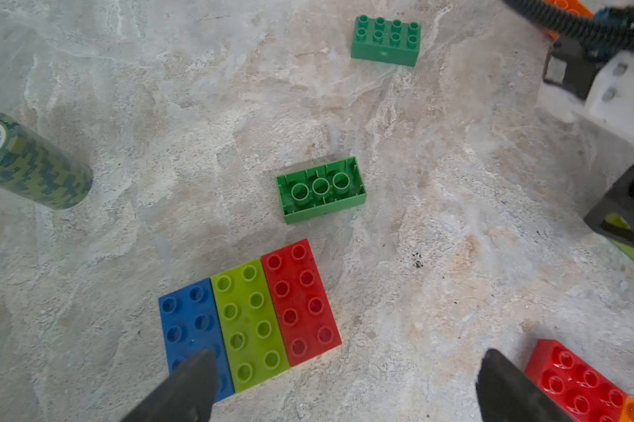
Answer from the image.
Q1. If a horizontal line sweeps up the photo from its bottom edge, which would it touch first, the green brick at column 323, row 189 or the red lego brick at column 307, row 323?
A1. the red lego brick

Q2. If the robot collected items in top-down order as shown in the photo, which of the green brick at column 323, row 189 or the red lego brick at column 307, row 323 would be collected earlier?
A2. the green brick

